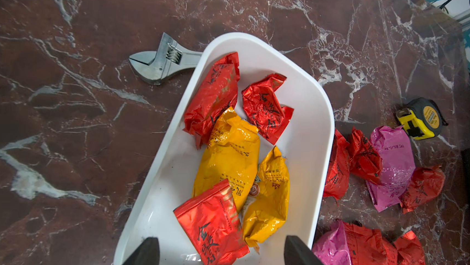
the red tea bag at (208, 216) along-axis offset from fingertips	6.1 centimetres
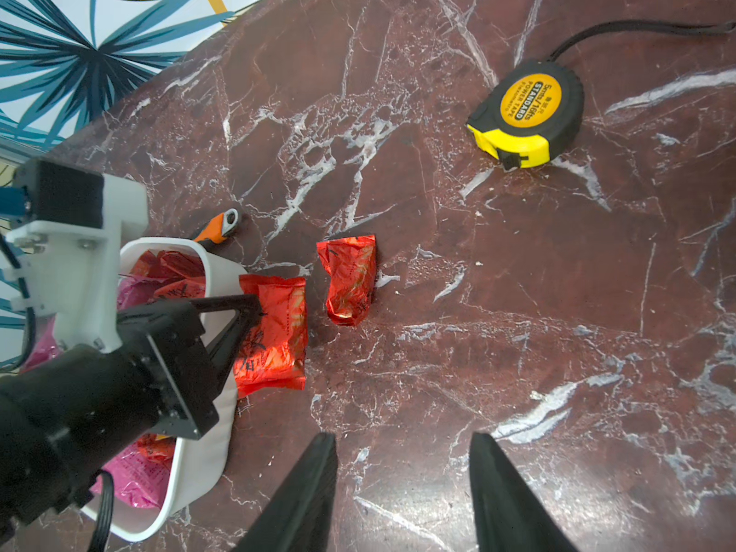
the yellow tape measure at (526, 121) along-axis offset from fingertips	18.4 centimetres
